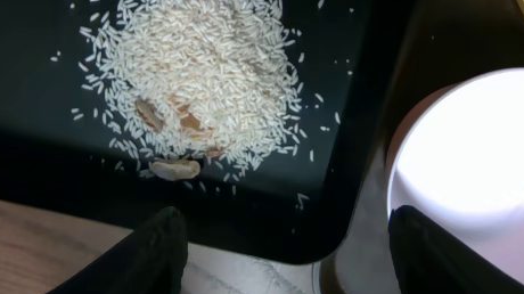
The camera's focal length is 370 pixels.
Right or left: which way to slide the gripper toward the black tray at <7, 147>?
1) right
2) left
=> 2
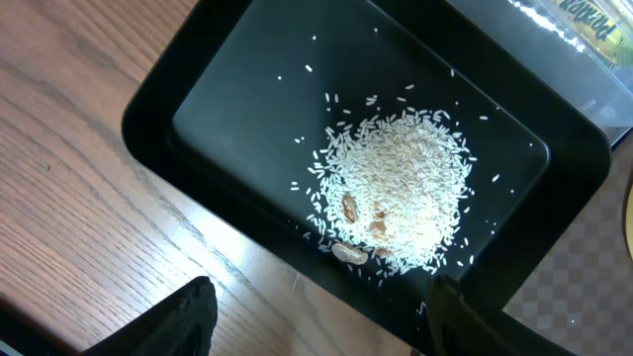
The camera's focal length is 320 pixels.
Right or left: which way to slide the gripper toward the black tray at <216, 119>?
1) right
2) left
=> 2
